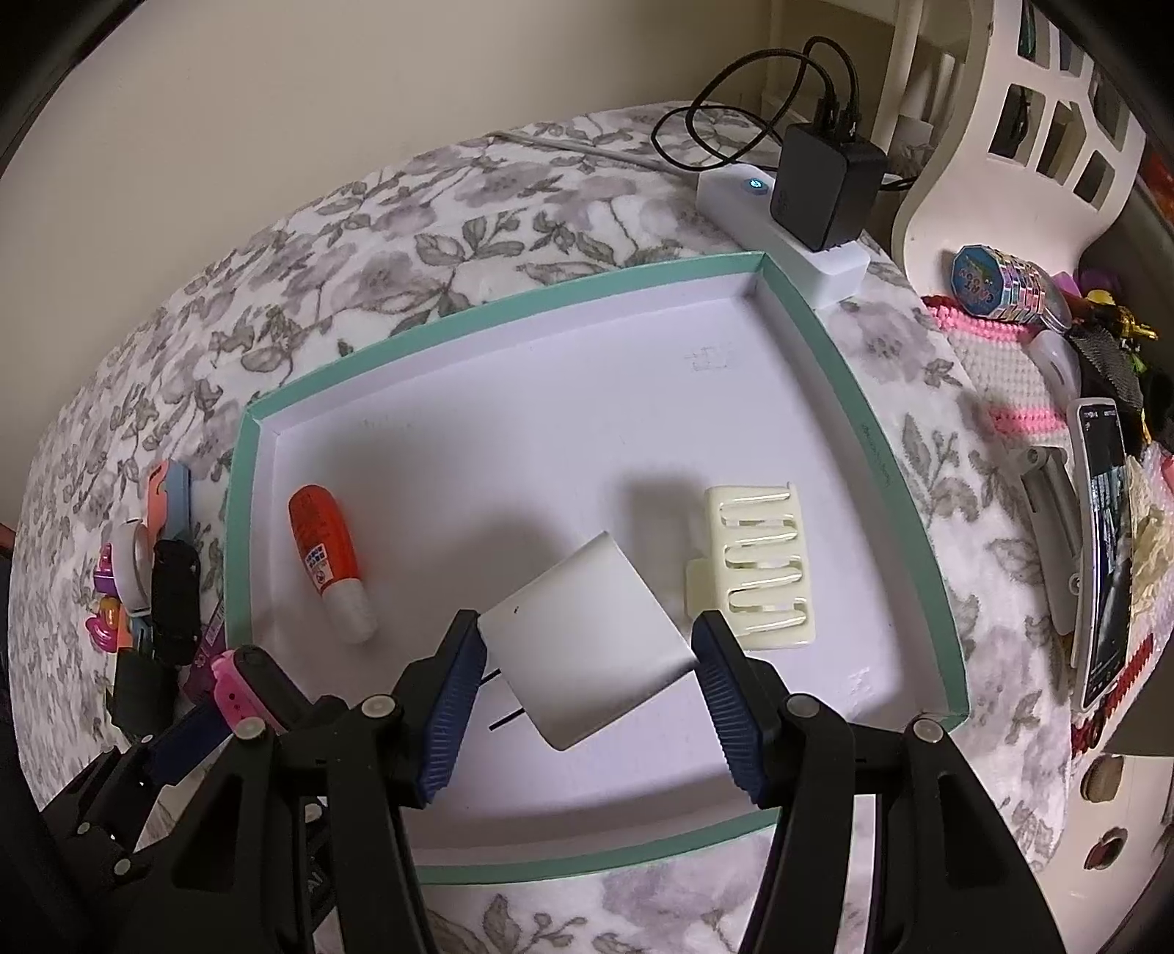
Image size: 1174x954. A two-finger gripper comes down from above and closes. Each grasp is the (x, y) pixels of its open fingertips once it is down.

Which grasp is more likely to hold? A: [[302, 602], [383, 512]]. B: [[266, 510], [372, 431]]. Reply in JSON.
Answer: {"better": "A", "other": "misses"}

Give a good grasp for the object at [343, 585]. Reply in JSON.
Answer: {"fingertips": [[306, 593], [379, 535]]}

